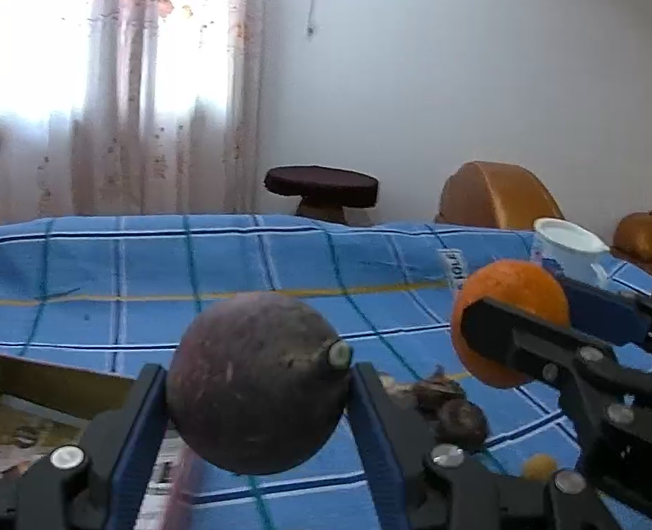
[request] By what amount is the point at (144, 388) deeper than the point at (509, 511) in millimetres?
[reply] 26 millimetres.
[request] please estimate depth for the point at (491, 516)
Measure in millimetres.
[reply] 63 millimetres.
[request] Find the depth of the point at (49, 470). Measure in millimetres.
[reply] 62 millimetres.
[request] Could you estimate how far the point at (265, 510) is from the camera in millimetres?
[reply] 202 millimetres.
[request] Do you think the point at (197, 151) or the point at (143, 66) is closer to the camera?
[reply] The point at (143, 66).
